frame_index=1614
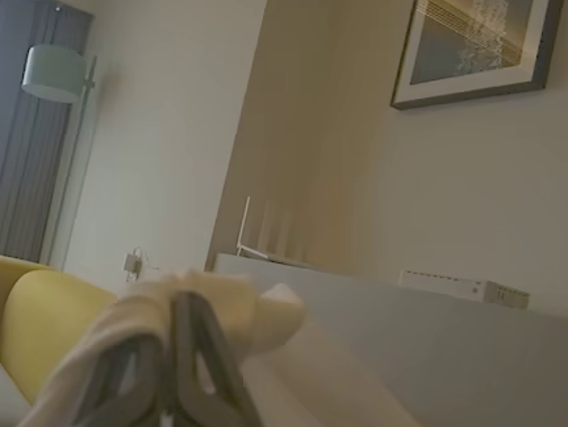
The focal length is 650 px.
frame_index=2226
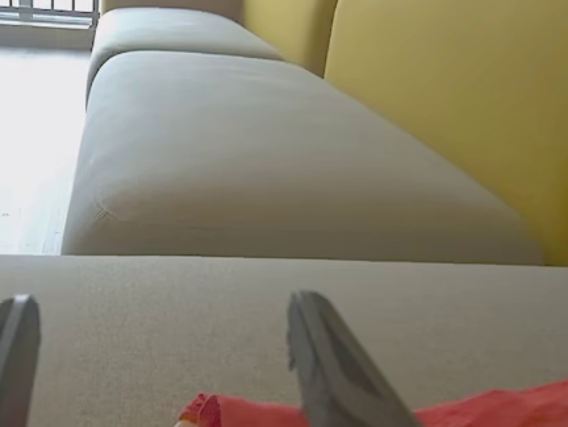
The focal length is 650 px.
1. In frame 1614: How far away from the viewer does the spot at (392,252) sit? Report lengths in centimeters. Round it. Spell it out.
one hundred sixty-two centimetres
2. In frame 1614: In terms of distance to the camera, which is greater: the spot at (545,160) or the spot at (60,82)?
the spot at (60,82)
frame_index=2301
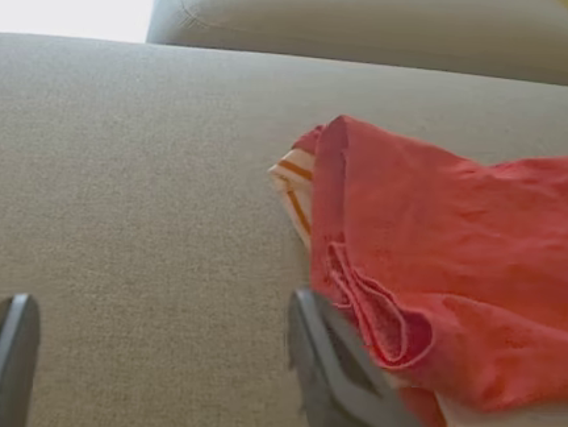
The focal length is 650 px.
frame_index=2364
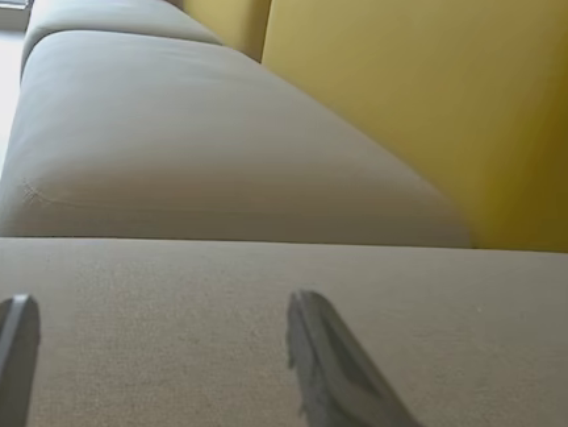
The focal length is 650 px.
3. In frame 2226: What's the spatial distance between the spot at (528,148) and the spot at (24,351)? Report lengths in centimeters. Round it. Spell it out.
ninety-three centimetres
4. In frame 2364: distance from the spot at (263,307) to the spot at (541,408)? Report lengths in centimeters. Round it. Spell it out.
seventeen centimetres
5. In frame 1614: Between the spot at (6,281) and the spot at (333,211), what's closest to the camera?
the spot at (333,211)
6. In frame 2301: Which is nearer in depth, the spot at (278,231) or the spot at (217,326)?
the spot at (217,326)
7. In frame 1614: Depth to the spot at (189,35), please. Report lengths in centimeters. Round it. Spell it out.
two hundred thirty-four centimetres
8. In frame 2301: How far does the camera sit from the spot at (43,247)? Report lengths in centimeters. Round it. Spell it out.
twenty-seven centimetres
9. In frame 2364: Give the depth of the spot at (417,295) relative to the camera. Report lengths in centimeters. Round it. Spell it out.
forty-nine centimetres
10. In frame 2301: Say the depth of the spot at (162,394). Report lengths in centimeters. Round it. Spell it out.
twenty-three centimetres
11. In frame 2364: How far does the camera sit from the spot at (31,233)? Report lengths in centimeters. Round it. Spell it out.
sixty-six centimetres
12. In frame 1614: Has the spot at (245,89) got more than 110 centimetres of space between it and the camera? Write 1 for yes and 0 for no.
1
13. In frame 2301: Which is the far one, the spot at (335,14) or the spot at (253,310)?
the spot at (335,14)
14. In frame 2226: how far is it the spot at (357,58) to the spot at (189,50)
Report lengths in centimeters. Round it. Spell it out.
forty-six centimetres
